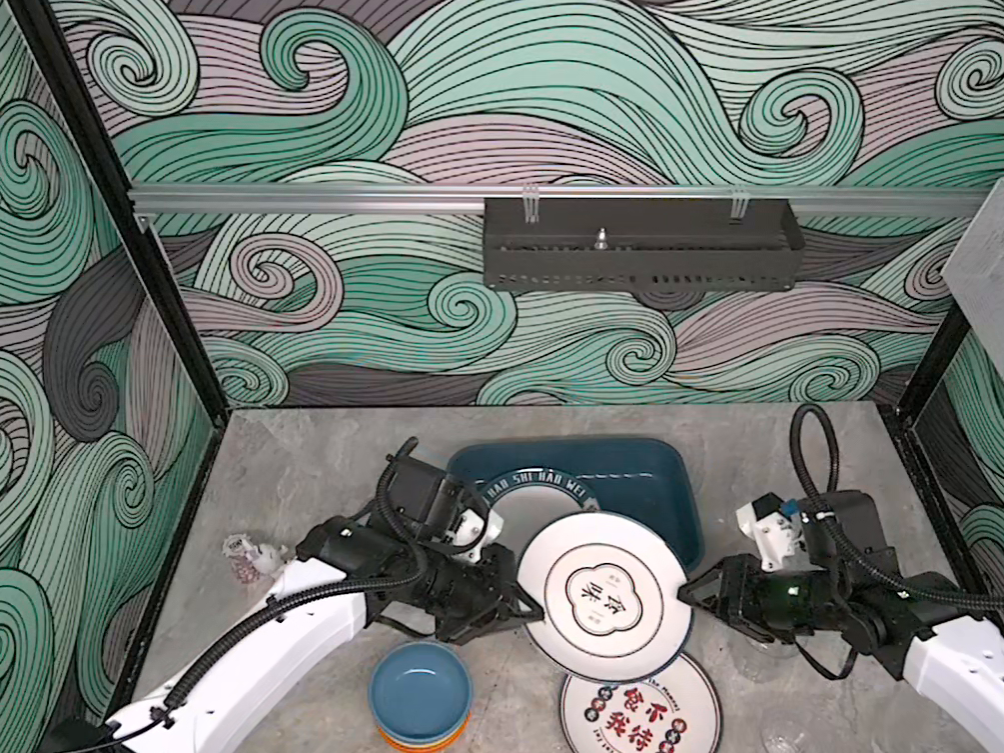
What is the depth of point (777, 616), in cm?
69.9
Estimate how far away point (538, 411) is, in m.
1.257
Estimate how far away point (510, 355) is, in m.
1.206
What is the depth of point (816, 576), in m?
0.680
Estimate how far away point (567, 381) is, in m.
1.251
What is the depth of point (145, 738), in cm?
42.9
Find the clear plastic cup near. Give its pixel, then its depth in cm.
(792, 745), 87.3 cm
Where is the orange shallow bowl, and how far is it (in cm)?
(418, 749), 81.5 cm
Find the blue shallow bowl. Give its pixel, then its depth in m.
(420, 694), 0.832 m
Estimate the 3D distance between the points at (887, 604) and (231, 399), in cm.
109.5
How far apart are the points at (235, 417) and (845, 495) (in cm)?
99.2
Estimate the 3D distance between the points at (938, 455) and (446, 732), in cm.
93.9
